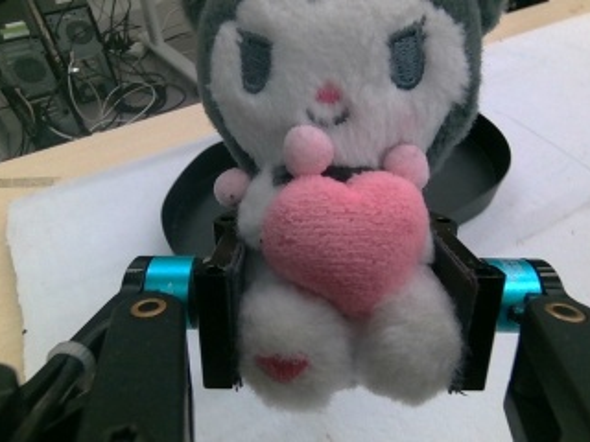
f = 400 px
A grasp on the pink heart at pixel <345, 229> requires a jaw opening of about 1.2 inches.
